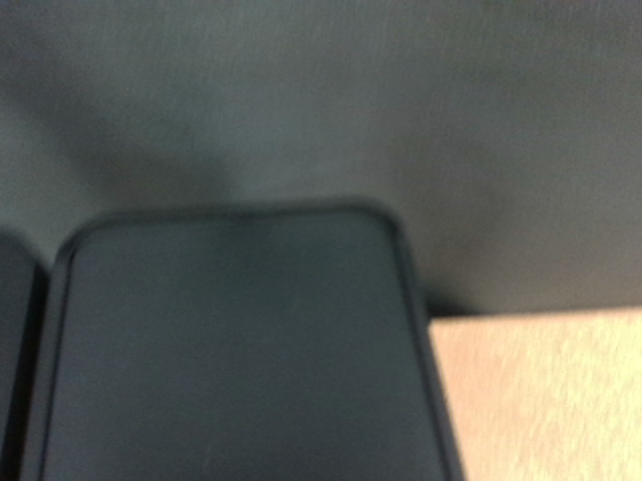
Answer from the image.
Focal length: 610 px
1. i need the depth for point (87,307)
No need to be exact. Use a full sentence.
Point (87,307) has a depth from the camera of 19 cm.
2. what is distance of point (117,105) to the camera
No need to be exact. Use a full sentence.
Point (117,105) has a depth from the camera of 30 cm.
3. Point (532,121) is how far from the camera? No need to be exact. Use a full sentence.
Point (532,121) is at a depth of 32 cm.
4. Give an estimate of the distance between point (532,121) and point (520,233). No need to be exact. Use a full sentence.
A straight line from point (532,121) to point (520,233) would be 11 cm long.
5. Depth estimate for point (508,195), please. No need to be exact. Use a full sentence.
The image puts point (508,195) at a depth of 38 cm.
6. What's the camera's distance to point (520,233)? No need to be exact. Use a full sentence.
From where the picture was taken, point (520,233) is about 41 cm away.
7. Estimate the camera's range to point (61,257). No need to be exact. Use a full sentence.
The z-distance from the camera to point (61,257) is 21 cm.
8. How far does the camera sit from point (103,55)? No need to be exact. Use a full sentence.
The estimated depth of point (103,55) from the camera is 27 cm.
